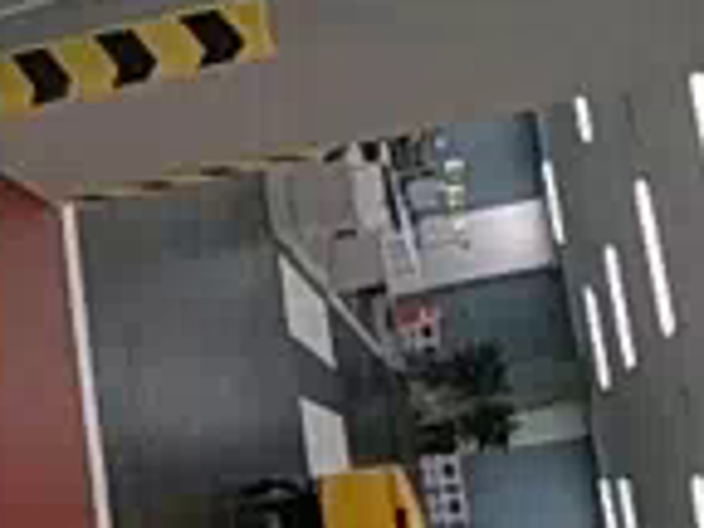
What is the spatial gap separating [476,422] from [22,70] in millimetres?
11705

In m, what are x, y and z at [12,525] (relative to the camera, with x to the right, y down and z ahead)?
(-0.792, 0.606, 2.365)

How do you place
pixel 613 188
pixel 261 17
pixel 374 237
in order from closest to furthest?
1. pixel 261 17
2. pixel 374 237
3. pixel 613 188

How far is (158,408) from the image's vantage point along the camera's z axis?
371.6 cm

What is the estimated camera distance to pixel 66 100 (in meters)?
2.30

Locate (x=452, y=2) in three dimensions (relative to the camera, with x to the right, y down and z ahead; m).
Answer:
(0.194, -0.521, 2.223)

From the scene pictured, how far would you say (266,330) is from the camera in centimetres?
609.3

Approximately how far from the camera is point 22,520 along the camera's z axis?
240.9 cm

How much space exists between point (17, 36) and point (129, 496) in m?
1.54

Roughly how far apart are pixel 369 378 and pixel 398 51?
9.07 meters

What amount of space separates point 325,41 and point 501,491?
11722 millimetres

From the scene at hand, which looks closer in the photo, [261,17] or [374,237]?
[261,17]

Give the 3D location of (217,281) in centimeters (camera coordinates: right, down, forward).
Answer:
(-65.1, 8.8, 503.7)

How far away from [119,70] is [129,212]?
1590 millimetres

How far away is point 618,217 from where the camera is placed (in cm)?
1039.0

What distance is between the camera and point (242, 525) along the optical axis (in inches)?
182.88

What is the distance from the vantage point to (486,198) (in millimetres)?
13939

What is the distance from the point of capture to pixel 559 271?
1358.0cm

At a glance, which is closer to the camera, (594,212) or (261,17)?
(261,17)

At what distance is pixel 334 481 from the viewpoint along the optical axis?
15.514 feet

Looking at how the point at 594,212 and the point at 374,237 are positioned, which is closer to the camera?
the point at 374,237

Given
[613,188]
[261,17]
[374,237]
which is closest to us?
[261,17]

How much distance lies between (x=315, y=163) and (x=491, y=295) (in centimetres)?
700.9
